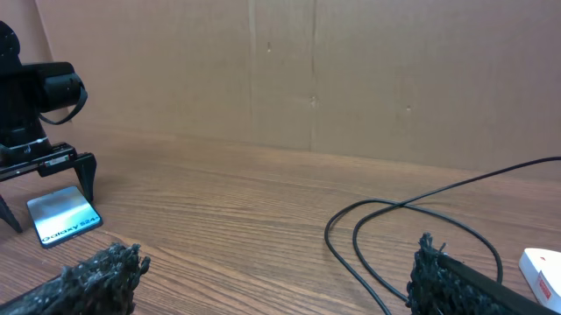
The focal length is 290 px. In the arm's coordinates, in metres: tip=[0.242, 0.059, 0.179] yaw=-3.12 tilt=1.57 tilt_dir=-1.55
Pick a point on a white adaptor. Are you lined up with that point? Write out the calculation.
White adaptor: pixel (540, 261)
Where the gripper would land if it went straight down: below the image
Offset right in the image ≈ 0.281 m
Offset up in the image ≈ 0.162 m
Image right, in the arm's axes = (cos(yaw), sin(yaw)) = (cos(-3.12), sin(-3.12)) = (-1.000, -0.022)
Image up, in the arm's axes = (-sin(yaw), cos(yaw)) = (0.022, -1.000)
Move = offset right × image right + offset up × image up = 0.281 × (-1.000, -0.022) + 0.162 × (0.022, -1.000) = (-0.277, -0.168) m
New position = tip + move = (0.242, 0.059) + (-0.277, -0.168) = (-0.035, -0.109) m
Length of the move = √((-0.277)² + (-0.168)²) = 0.324 m
Lined up (within 0.02 m)? 0.324 ≥ 0.02, so no
